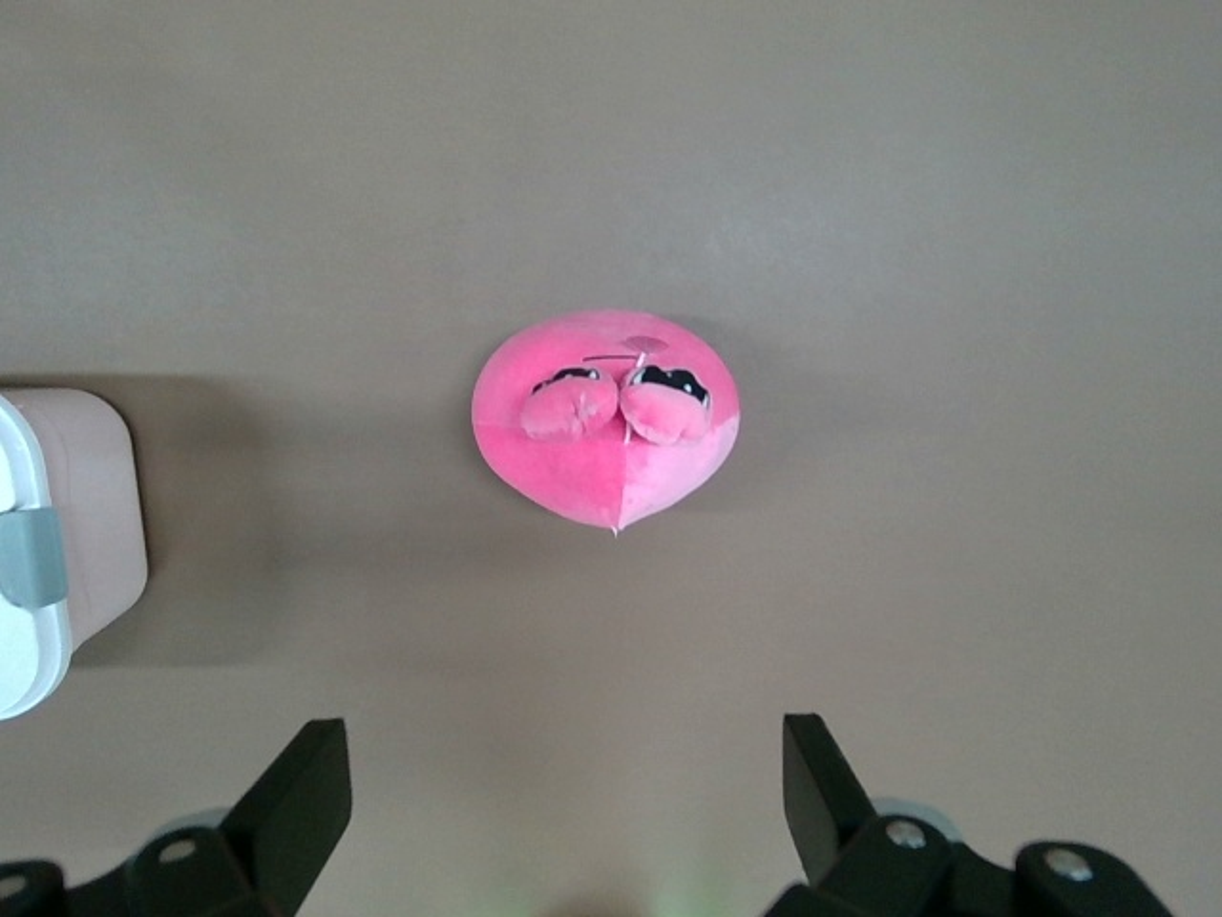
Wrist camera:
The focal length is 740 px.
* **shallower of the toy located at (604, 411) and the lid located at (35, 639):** the toy
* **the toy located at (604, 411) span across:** 16.9cm
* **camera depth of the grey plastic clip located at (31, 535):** 47.3cm
